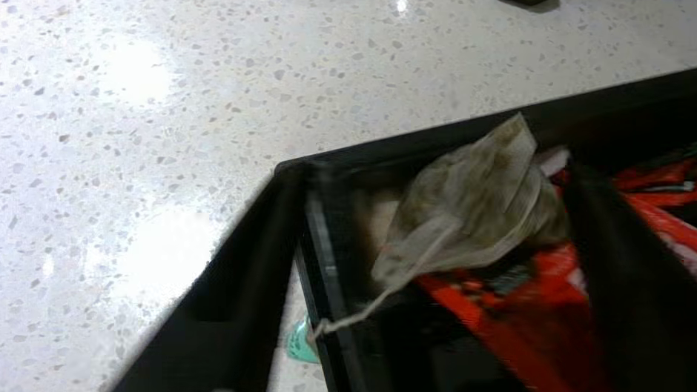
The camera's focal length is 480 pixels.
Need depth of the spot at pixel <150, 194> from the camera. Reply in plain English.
From where the picture was taken, the spot at pixel <150, 194> is about 21.2 centimetres away.
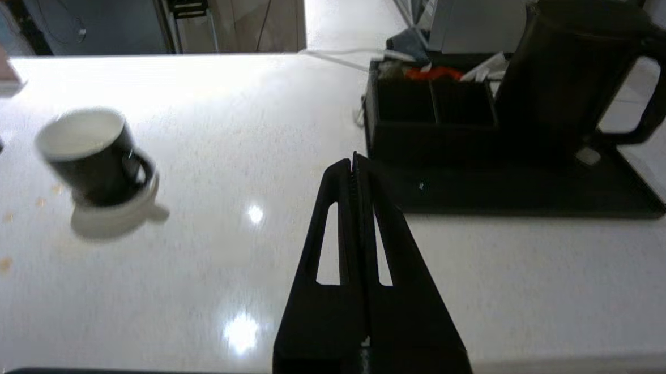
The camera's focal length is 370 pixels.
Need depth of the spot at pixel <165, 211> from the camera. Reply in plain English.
From where the picture was taken, the spot at pixel <165, 211> is about 41.9 centimetres away.
